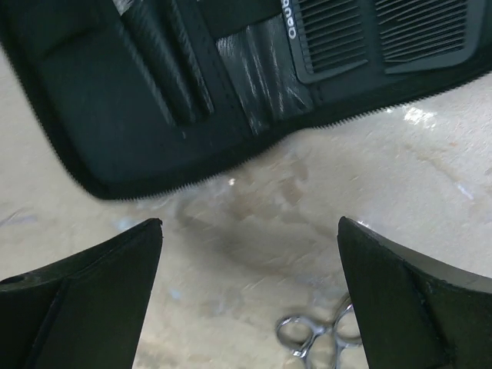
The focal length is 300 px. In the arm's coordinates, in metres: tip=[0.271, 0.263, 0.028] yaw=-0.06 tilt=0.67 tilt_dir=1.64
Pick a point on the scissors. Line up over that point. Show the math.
Scissors: at (300, 350)
Spot straight below the gripper: (252, 217)
Offset right in the image ≈ 0.028 m
Offset up in the image ≈ -0.086 m
Image right, in the arm's axes = (cos(yaw), sin(yaw)) = (cos(-0.06), sin(-0.06)) = (0.998, -0.060)
Image up, in the arm's axes = (-sin(yaw), cos(yaw)) = (0.060, 0.998)
Move = offset right × image right + offset up × image up = 0.028 × (0.998, -0.060) + (-0.086) × (0.060, 0.998) = (0.023, -0.088) m
Goal = tip + move = (0.271, 0.263) + (0.023, -0.088) = (0.294, 0.175) m
Length of the move = √(0.023² + (-0.088)²) = 0.091 m
Lined up before moving (within 0.02 m)? 0.091 ≥ 0.02, so no
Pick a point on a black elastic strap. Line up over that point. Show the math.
Black elastic strap: at (226, 17)
Spot straight below the gripper: (252, 217)
Offset right in the image ≈ -0.009 m
Offset up in the image ≈ 0.094 m
Image right, in the arm's axes = (cos(yaw), sin(yaw)) = (cos(-0.06), sin(-0.06)) = (0.998, -0.060)
Image up, in the arm's axes = (-sin(yaw), cos(yaw)) = (0.060, 0.998)
Move = offset right × image right + offset up × image up = -0.009 × (0.998, -0.060) + 0.094 × (0.060, 0.998) = (-0.003, 0.094) m
Goal = tip + move = (0.271, 0.263) + (-0.003, 0.094) = (0.268, 0.357) m
Length of the move = √((-0.003)² + 0.094²) = 0.094 m
Lined up before moving (within 0.02 m)? 0.094 ≥ 0.02, so no
